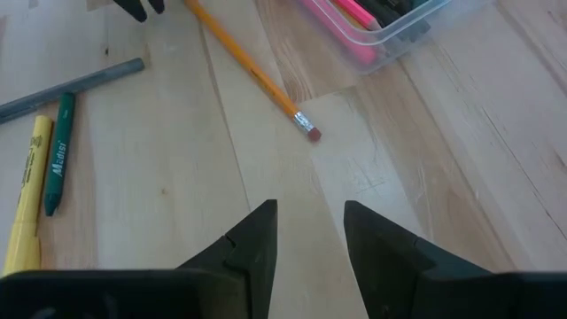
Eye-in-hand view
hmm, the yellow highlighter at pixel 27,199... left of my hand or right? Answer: Easy: left.
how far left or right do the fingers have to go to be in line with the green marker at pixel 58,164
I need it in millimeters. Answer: 160 mm to the left to line up with the green marker at pixel 58,164.
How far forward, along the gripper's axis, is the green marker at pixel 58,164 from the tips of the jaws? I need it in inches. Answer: 3.2 in forward.
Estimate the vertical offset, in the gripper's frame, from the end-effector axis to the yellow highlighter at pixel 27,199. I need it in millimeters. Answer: The up/down offset of the yellow highlighter at pixel 27,199 from the tool axis, in gripper coordinates, is 29 mm down.
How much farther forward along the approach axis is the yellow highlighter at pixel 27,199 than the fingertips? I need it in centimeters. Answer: 6.2 cm forward.
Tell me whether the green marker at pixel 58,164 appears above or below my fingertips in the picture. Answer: The green marker at pixel 58,164 appears above the fingertips in the picture.
